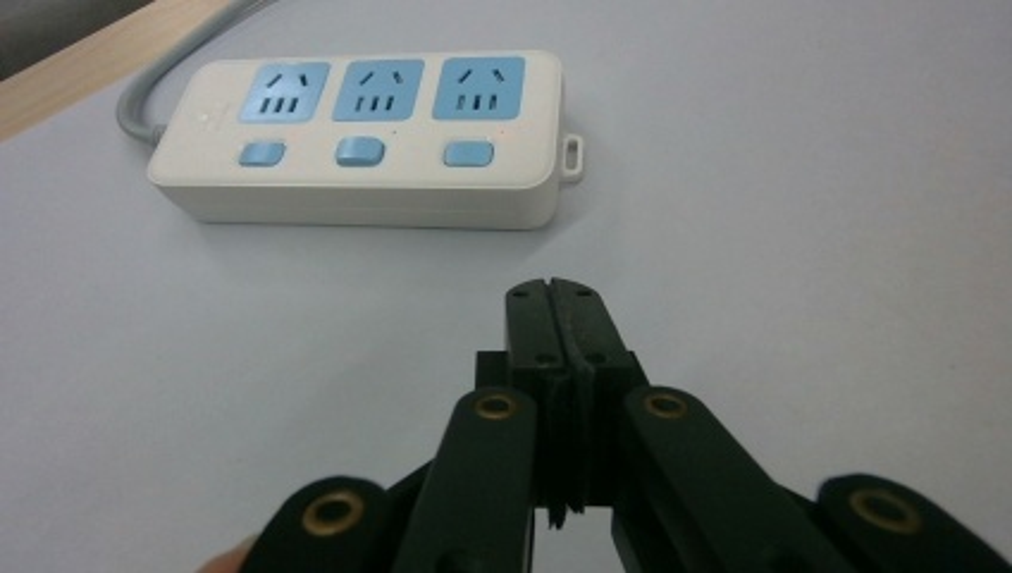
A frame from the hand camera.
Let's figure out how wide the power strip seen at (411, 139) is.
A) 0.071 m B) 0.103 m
A
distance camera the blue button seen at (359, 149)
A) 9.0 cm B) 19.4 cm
B
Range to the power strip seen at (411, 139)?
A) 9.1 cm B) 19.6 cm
B
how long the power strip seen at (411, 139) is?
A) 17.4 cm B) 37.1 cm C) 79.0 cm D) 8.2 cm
A
